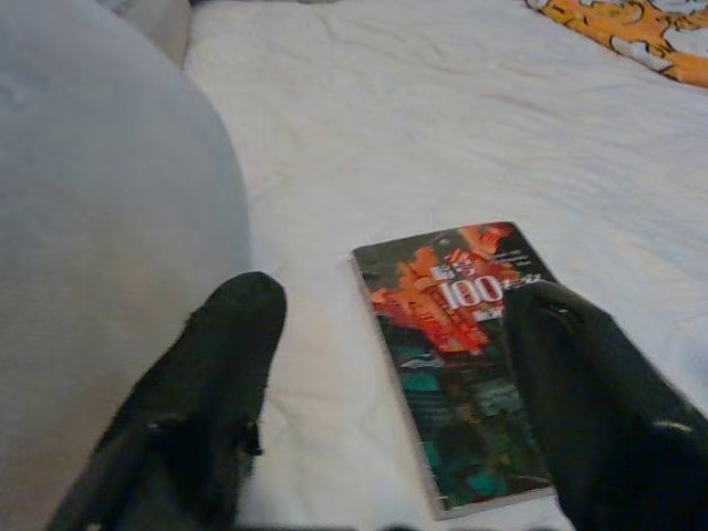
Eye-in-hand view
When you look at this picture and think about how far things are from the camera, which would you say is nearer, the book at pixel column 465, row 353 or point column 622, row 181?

the book at pixel column 465, row 353

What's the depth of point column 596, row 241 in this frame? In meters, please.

Estimated at 0.42m.

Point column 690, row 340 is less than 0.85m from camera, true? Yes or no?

Yes

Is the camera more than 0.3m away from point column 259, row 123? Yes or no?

Yes

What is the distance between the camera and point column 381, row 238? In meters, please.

0.41m.

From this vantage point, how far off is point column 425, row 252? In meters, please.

Around 0.38m.

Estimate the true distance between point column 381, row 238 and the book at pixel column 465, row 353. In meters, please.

My estimate is 0.14m.

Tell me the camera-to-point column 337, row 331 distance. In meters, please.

Approximately 0.33m.

